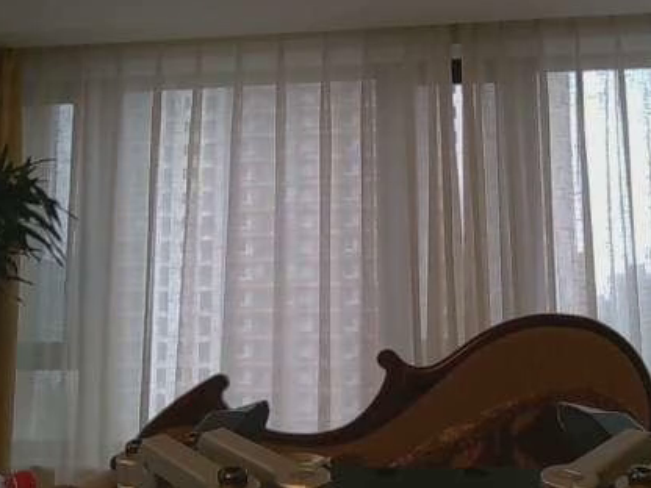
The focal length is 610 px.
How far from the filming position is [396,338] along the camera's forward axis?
251.2 cm

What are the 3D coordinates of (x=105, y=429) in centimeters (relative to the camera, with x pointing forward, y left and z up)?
(269.9, 94.2, -80.2)

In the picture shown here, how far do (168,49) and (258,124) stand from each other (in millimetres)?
582

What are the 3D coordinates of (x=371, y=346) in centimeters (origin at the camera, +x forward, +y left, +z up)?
(253.7, -19.6, -42.8)

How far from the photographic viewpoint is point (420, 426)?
1821 mm

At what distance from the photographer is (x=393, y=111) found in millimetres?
2707

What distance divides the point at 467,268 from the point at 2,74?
2252 millimetres

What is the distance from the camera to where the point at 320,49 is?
281.3cm

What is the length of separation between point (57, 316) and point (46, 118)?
939mm

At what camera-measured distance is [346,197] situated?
267.6 centimetres

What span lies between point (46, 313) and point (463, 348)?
1.936 meters

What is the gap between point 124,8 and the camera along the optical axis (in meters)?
2.496

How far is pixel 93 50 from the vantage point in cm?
302.3

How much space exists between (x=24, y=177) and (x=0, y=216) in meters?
0.213

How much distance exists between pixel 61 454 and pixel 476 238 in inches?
79.58

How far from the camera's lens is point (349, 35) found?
279.9 centimetres

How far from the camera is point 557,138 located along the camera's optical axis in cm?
257.3

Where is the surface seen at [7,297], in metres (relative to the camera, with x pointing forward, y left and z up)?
(2.782, 1.374, -0.238)
